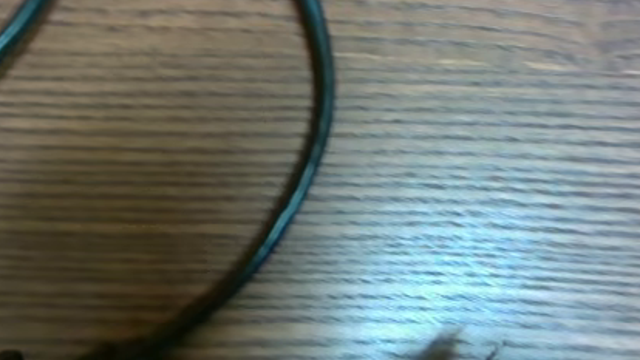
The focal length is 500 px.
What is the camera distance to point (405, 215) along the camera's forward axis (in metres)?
0.122

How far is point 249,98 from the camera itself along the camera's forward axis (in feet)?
0.411

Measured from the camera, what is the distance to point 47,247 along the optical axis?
0.377 feet

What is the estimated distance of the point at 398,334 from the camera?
0.117 metres

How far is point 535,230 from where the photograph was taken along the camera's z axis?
0.404ft

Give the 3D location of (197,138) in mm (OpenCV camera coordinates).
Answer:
(-30, -10, 122)

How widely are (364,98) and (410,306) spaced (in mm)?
51

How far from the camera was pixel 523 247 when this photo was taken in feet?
0.401

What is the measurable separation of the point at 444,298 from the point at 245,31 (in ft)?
0.268

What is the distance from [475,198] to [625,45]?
54mm

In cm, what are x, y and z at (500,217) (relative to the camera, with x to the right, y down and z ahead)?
(4.2, 0.9, 12.3)

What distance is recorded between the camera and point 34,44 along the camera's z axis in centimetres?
12.5

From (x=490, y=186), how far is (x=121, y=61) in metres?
0.097

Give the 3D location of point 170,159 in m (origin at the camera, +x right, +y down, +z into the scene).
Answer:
(-0.037, -0.005, 0.121)

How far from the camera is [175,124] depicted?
4.83 inches

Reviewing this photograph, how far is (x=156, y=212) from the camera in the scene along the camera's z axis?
0.388 ft

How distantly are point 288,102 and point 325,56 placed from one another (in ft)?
0.047

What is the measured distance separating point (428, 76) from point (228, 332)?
0.260 ft
